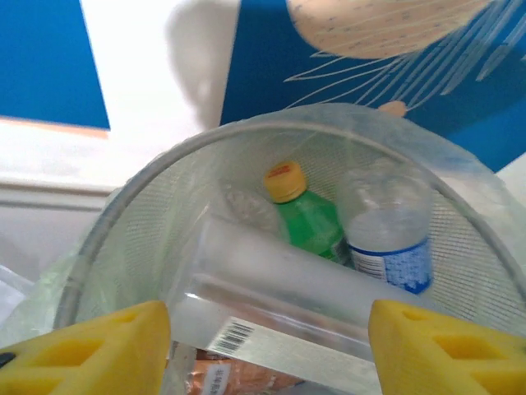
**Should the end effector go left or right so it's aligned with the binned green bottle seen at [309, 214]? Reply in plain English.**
To grasp the binned green bottle seen at [309, 214], the jaws have to slide right.

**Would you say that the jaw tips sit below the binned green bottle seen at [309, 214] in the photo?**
Yes.

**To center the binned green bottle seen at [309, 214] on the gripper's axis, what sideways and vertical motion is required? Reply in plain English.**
The in-plane displacement from the gripper axis to the binned green bottle seen at [309, 214] amounts to 1.3 inches right and 1.8 inches down.

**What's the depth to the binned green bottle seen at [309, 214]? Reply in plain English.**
Along the camera's viewing axis, the binned green bottle seen at [309, 214] is 9.6 inches out.

